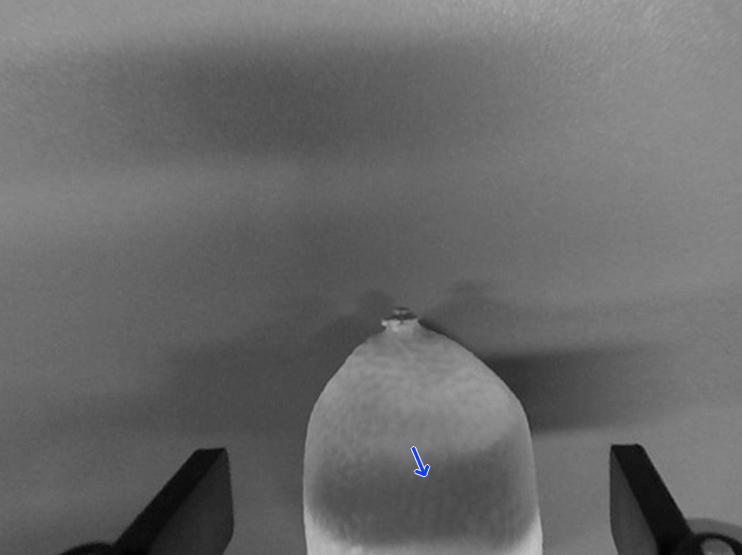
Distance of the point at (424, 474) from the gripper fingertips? That's about 2.3 cm.
